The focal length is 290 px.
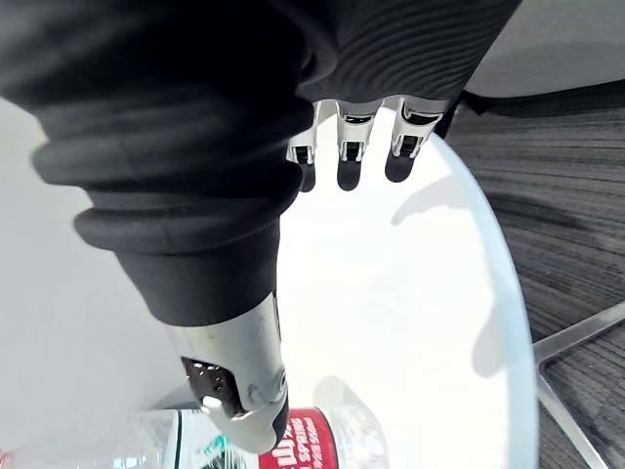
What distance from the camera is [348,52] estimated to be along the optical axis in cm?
6.8

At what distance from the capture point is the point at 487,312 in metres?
0.12

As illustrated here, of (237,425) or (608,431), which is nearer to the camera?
(237,425)

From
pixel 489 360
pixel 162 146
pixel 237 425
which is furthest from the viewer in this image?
pixel 489 360

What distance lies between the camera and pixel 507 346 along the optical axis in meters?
0.11

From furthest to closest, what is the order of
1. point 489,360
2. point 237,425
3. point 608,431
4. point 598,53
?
point 608,431
point 598,53
point 489,360
point 237,425

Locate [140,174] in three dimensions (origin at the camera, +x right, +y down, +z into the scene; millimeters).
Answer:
(-26, -11, 47)

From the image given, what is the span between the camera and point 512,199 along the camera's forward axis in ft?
2.24

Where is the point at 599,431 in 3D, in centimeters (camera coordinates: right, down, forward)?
(47.1, 29.8, 45.3)

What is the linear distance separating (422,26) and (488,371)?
0.12 metres

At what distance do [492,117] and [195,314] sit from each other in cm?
94.6

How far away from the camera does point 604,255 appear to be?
510 millimetres

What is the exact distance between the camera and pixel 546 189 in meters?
0.62

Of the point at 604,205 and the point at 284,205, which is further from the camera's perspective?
the point at 604,205

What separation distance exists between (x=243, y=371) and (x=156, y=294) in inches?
1.21

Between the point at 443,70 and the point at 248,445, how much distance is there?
119mm

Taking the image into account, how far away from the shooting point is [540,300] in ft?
1.91

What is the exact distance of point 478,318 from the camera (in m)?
0.13

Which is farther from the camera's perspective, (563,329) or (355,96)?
(563,329)

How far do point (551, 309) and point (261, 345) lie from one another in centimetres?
69.2

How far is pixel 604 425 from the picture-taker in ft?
1.48

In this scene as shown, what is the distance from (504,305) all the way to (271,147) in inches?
4.54

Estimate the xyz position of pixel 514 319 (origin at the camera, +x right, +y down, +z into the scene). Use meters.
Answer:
(0.082, 0.029, 0.115)
